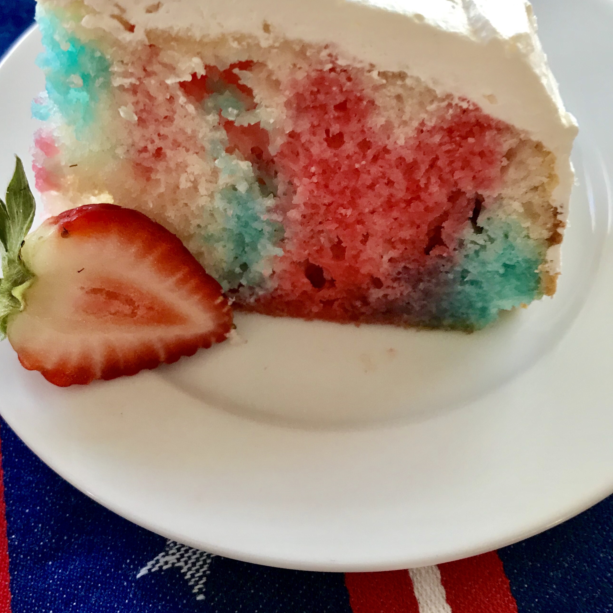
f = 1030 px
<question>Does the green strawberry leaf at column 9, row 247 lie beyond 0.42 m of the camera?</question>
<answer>no</answer>
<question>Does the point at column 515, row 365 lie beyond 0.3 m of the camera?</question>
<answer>no</answer>
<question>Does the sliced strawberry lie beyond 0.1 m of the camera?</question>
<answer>yes</answer>
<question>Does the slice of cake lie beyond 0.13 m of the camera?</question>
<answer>yes</answer>
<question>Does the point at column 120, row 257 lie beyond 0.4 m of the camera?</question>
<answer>no</answer>
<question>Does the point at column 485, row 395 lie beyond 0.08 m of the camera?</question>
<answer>yes</answer>
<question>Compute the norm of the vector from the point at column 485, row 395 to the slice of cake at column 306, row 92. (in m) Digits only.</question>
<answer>0.061</answer>
